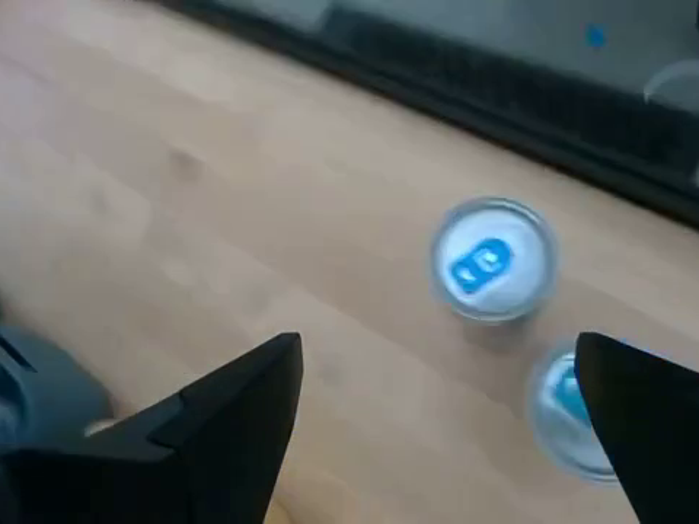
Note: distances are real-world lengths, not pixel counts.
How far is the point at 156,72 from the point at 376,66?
218 mm

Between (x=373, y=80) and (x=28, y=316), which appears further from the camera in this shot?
(x=28, y=316)

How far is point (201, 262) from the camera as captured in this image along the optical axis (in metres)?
0.38

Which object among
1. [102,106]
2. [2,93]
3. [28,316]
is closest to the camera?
[28,316]

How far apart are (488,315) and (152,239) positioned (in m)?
0.31

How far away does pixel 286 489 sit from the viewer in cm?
31.5

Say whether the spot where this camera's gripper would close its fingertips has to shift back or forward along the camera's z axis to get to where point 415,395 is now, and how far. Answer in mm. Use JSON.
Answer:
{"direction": "forward", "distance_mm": 197}

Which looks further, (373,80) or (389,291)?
(373,80)

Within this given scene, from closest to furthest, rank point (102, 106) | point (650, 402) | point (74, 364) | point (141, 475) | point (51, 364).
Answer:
point (141, 475) → point (650, 402) → point (51, 364) → point (74, 364) → point (102, 106)

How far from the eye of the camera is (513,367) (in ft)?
0.95

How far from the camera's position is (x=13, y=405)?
0.31 metres

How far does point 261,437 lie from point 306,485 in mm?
256

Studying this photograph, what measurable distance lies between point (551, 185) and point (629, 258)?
0.229ft

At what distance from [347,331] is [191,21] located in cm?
33.5

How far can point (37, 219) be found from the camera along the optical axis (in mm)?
446

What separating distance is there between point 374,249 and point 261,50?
21.6cm

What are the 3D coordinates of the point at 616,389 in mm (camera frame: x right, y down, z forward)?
(50, 24, 84)

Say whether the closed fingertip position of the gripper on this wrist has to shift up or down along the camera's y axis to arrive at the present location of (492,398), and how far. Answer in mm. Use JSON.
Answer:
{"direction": "down", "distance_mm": 67}

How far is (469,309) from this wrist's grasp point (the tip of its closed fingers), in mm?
79

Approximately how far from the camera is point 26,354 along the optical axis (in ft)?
1.11

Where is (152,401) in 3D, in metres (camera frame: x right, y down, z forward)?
(-0.145, 0.103, 0.363)

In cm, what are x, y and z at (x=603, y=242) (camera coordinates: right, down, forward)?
(16.5, -1.3, 29.2)

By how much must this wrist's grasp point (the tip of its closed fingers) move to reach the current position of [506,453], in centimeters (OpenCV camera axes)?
(7.5, 9.8, 17.1)

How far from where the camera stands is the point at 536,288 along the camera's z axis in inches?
6.77

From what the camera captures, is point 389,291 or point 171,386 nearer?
point 389,291

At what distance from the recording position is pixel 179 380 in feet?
1.18

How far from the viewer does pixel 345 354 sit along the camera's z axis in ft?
1.07
